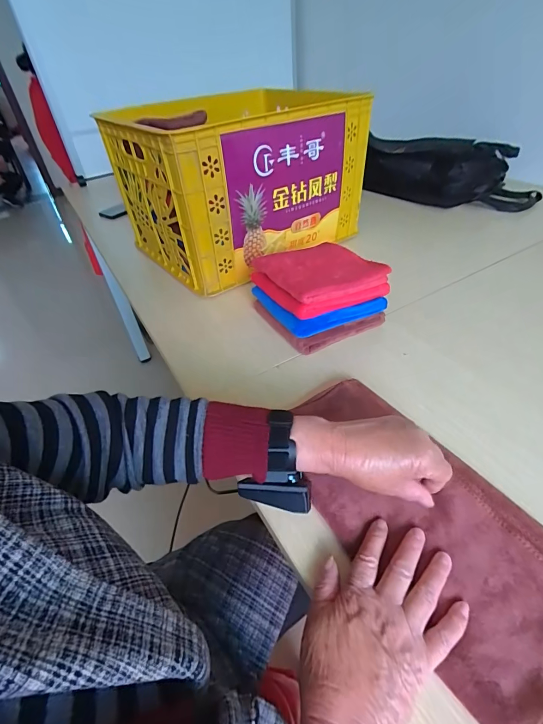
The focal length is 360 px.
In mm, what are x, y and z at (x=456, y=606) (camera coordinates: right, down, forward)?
(150, 198, 289)

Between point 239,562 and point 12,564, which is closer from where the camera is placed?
point 12,564

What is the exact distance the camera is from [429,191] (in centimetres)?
117.5

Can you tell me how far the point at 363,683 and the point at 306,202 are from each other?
77.8 cm

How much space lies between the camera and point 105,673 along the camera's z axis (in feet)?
0.520

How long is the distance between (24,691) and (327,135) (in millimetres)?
878

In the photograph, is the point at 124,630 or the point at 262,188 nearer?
the point at 124,630

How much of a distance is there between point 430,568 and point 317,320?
1.128ft

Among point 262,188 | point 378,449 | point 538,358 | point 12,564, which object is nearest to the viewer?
point 12,564

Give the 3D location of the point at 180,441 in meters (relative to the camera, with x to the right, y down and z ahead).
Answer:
(-0.080, 0.070, 0.314)

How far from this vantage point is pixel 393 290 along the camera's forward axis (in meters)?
0.683

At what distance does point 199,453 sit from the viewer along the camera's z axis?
31.9cm

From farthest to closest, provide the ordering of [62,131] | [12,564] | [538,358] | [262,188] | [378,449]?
[62,131]
[262,188]
[538,358]
[378,449]
[12,564]

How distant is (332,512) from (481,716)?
16.5 centimetres

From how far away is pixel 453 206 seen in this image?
1.101 m

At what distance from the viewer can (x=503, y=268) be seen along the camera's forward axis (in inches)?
28.14

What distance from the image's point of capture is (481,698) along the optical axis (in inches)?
9.68

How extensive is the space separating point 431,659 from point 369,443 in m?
0.159

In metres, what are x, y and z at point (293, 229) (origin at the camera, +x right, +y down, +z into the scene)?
(0.050, -0.295, 0.792)

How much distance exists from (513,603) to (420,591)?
7.8cm

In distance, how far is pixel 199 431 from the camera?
0.317 meters

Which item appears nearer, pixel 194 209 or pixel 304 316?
pixel 304 316

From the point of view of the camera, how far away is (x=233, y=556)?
49.0 centimetres
